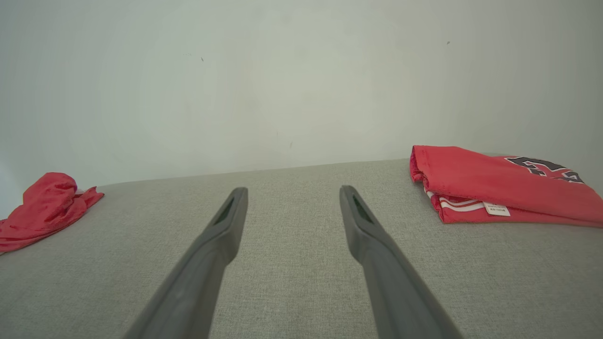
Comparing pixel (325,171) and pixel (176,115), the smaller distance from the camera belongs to pixel (325,171).
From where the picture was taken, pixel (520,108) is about 52.5 centimeters away.
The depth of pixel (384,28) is 49.0 centimeters.
